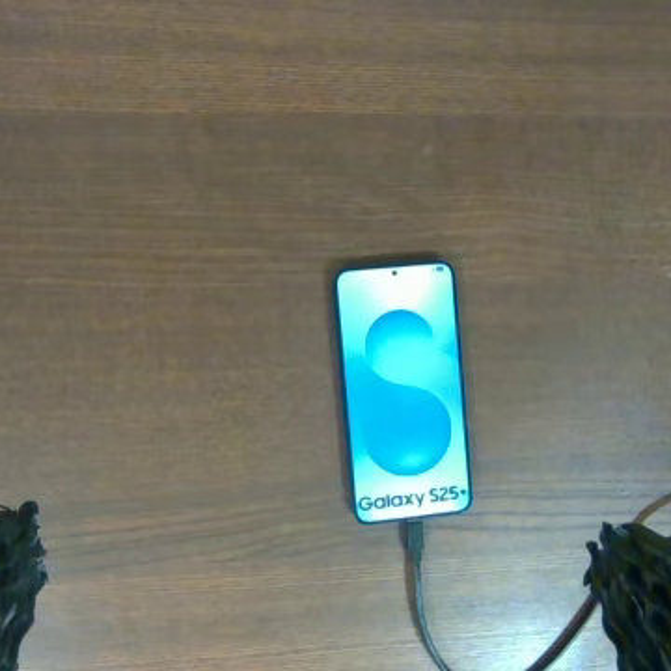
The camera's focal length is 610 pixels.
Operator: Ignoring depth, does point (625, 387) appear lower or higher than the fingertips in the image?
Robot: higher
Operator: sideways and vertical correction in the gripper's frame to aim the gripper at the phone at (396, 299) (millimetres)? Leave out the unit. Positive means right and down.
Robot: (41, 71)
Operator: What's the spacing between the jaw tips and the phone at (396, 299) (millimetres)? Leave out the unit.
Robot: 287
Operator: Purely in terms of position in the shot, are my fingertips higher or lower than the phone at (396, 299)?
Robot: lower
